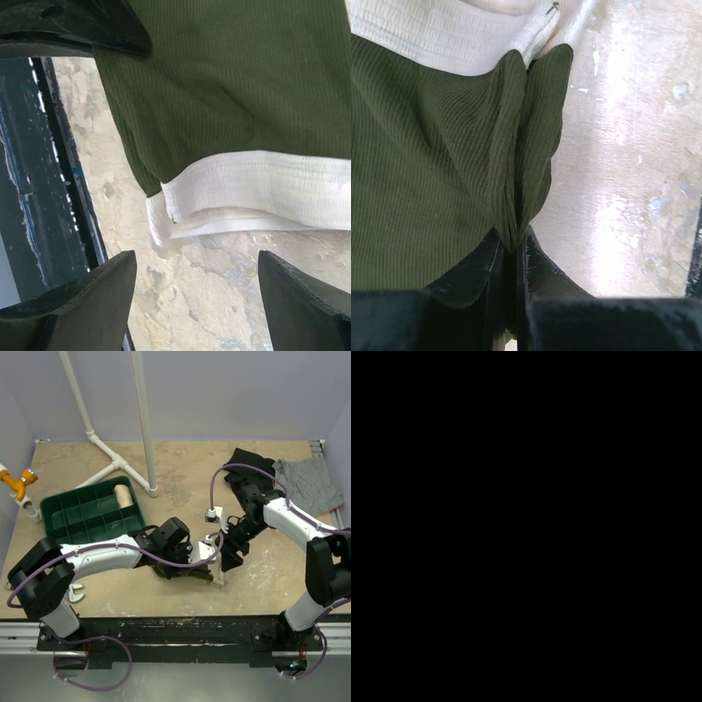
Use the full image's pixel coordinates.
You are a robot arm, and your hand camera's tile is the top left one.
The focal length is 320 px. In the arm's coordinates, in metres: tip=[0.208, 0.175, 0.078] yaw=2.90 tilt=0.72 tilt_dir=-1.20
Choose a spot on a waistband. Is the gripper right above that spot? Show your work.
Waistband: pixel (264, 194)
Where the gripper would land: (240, 220)
Gap right in the image: about 0.018 m
Gap up in the image: about 0.021 m
Image right, in the arm's axes = (cos(yaw), sin(yaw)) = (cos(2.90), sin(2.90)) = (-0.971, 0.239)
Image up, in the arm's axes = (-sin(yaw), cos(yaw)) = (-0.239, -0.971)
Move = gap right * image right + gap up * image up = 0.018 * (-0.971, 0.239) + 0.021 * (-0.239, -0.971) = (-0.022, -0.016) m
New position = tip + move = (0.208, 0.175) + (-0.022, -0.016) = (0.186, 0.159) m
Length of the move = sqrt((-0.022)^2 + (-0.016)^2) = 0.027 m
Lined up (within 0.02 m)? 0.027 >= 0.02, so no
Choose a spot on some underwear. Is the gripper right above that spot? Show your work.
Underwear: pixel (235, 80)
Where the gripper would land: (240, 220)
Gap right in the image: about 0.002 m
Gap up in the image: about 0.084 m
Image right, in the arm's axes = (cos(yaw), sin(yaw)) = (cos(2.90), sin(2.90)) = (-0.971, 0.239)
Image up, in the arm's axes = (-sin(yaw), cos(yaw)) = (-0.239, -0.971)
Move = gap right * image right + gap up * image up = 0.002 * (-0.971, 0.239) + 0.084 * (-0.239, -0.971) = (-0.022, -0.081) m
New position = tip + move = (0.208, 0.175) + (-0.022, -0.081) = (0.186, 0.094) m
Length of the move = sqrt((-0.022)^2 + (-0.081)^2) = 0.084 m
Lined up (within 0.02 m)? 0.084 >= 0.02, so no
